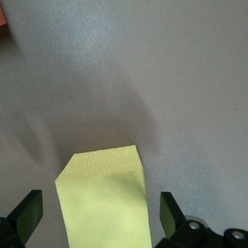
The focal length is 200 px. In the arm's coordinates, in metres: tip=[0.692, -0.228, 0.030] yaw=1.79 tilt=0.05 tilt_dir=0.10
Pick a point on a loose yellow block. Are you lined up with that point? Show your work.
Loose yellow block: at (102, 199)
Where the gripper would land: (101, 201)
Error right in the picture ≈ 0.003 m
Error up in the picture ≈ 0.019 m
Picture right, in the arm's axes = (cos(yaw), sin(yaw)) = (cos(1.79), sin(1.79)) = (-0.217, 0.976)
Picture up, in the arm's axes = (-sin(yaw), cos(yaw)) = (-0.976, -0.217)
Move = error right * picture right + error up * picture up = 0.003 * (-0.217, 0.976) + 0.019 * (-0.976, -0.217) = (-0.019, -0.001) m
New position = tip + move = (0.692, -0.228) + (-0.019, -0.001) = (0.673, -0.229) m
Length of the move = sqrt((-0.019)^2 + (-0.001)^2) = 0.019 m
Lined up (within 0.02 m)? 0.019 < 0.02, so yes
